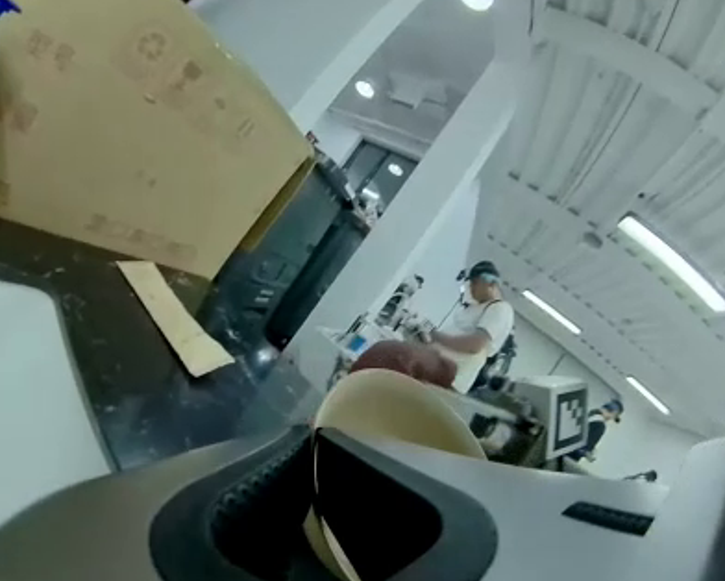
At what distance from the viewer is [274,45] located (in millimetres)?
724

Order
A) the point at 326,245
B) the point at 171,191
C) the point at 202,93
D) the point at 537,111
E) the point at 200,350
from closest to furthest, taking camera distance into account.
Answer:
the point at 200,350
the point at 202,93
the point at 171,191
the point at 326,245
the point at 537,111

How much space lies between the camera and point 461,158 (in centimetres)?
141.2

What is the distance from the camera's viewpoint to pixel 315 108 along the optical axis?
695mm

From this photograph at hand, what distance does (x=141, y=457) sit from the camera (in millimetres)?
125

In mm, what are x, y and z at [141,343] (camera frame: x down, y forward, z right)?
(50, 206, -201)

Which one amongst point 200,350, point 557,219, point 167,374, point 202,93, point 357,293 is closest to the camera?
point 167,374

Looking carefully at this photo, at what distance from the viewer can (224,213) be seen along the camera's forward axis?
459 mm

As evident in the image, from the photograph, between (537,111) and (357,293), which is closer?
(357,293)

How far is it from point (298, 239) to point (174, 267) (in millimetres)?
759

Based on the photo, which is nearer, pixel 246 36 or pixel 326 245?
pixel 246 36

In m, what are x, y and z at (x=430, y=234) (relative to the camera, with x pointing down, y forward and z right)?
(-0.293, 1.462, 0.355)

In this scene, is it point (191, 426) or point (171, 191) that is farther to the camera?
point (171, 191)

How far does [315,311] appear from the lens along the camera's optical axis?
1452 mm

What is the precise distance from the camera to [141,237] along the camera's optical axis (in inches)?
13.72

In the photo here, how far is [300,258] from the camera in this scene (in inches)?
50.49

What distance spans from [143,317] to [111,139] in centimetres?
22.8

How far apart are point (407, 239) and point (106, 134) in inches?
50.98

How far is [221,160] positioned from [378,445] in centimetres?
44.8

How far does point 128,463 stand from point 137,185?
1.165 feet

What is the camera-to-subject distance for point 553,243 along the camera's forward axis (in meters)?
3.396

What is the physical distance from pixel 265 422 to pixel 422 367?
15.6 cm

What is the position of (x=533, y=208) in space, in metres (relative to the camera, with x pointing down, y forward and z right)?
(-0.961, 3.120, 2.050)
